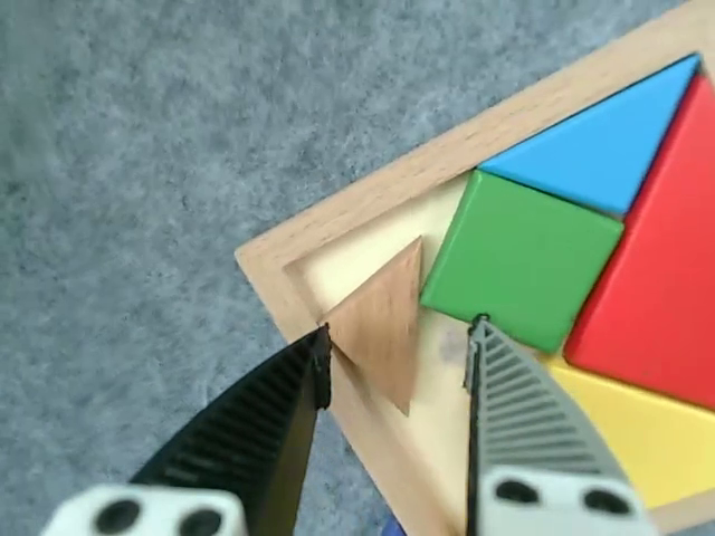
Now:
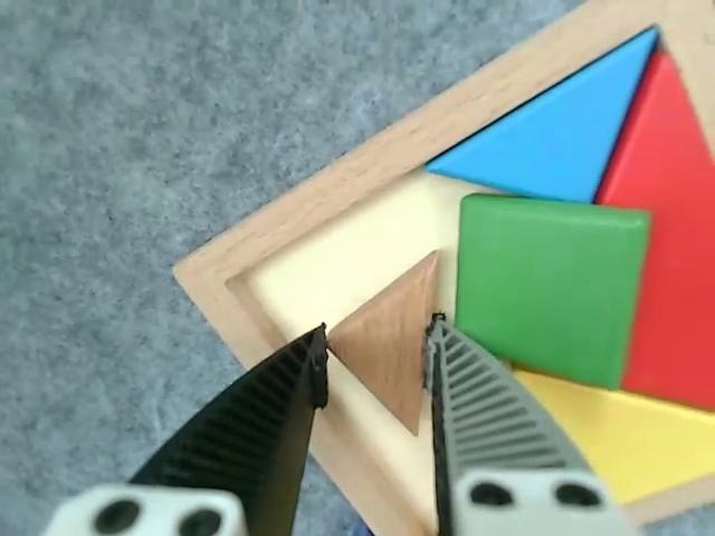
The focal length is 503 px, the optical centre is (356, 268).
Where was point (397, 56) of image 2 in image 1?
[461, 70]
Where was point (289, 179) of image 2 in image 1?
[353, 176]
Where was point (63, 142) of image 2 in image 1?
[150, 132]
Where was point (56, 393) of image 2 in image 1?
[113, 370]
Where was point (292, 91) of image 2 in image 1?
[364, 96]
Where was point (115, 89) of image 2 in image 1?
[203, 86]
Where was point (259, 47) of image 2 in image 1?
[338, 56]
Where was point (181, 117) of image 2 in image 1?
[260, 115]
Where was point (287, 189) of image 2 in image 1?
[350, 185]
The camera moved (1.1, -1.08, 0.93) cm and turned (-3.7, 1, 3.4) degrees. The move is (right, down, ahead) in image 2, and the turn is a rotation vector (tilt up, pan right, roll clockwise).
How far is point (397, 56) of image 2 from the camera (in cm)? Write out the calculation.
Same point in image 1: (461, 70)
Lens distortion: small
Without the rotation = (461, 70) rotated by (3.7, -1, -3.4) degrees = (442, 26)
Parallax in x = 442 - 397 = 45 px
Pixels from centre = 442 - 356 = 86 px
Depth = (focal length · move right - pixels from centre · move ahead) / parallax = (503 · 1.1 - 86 · 0.93) / 45 = (553.3 - 79.98) / 45 = 473.32 / 45 = 10.5 cm
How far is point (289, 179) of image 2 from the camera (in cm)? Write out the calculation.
Same point in image 1: (353, 176)
Lens distortion: small
Without the rotation = (353, 176) rotated by (3.7, -1, -3.4) degrees = (338, 143)
Parallax in x = 338 - 289 = 49 px
Pixels from centre = 338 - 356 = -18 px
Depth = (focal length · move right - pixels from centre · move ahead) / parallax = (503 · 1.1 - (-18) · 0.93) / 49 = (553.3 - (-16.74)) / 49 = 570.04 / 49 = 11.6 cm
